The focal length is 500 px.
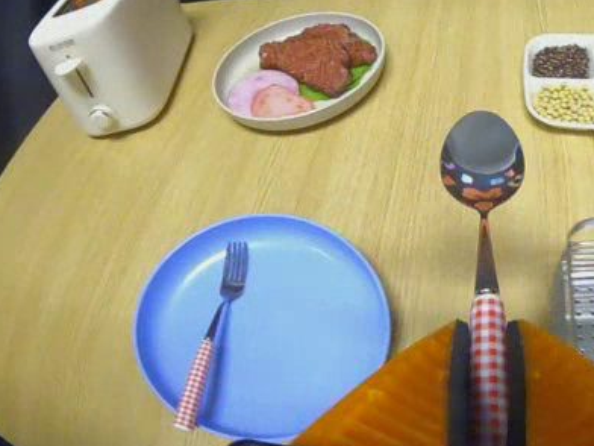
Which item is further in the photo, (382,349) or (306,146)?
(306,146)

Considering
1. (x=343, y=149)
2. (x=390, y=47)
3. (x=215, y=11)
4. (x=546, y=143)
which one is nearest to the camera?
(x=546, y=143)

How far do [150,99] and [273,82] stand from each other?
0.151m

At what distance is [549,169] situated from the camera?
1.223ft

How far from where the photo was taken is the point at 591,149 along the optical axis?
0.368 metres

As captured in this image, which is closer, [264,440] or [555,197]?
[264,440]

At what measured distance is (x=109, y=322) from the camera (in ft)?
1.406

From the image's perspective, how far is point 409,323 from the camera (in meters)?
0.344

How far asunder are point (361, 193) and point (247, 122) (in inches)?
6.07

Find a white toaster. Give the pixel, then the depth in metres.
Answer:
(109, 44), 0.471 metres

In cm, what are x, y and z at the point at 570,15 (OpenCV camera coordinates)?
(32.0, -28.6, 48.1)

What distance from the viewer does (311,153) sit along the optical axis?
0.470m

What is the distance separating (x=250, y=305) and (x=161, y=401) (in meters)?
0.116

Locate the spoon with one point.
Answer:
(484, 163)

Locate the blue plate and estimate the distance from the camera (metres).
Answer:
[264, 325], 0.374 metres

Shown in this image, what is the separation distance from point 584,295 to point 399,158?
212 millimetres

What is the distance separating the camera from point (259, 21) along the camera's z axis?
0.651 meters

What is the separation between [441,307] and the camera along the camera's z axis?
0.343 metres

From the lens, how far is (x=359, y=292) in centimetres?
35.8

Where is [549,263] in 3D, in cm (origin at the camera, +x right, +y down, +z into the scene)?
(18.0, 3.9, 33.0)
